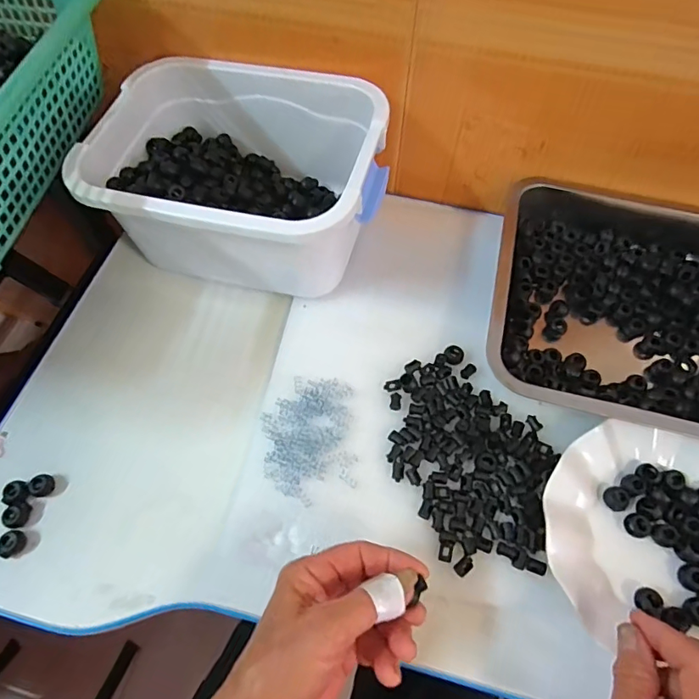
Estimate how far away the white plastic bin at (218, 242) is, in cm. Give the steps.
Endpoints: (61, 178), (388, 178)
True size ≈ 31.4 cm
Apparent size = 388 - 61 = 327 px
Focal length ≈ 480 px
Distance = focal length × true size / apparent size = 480 × 31.4 / 327 = 46.1 cm
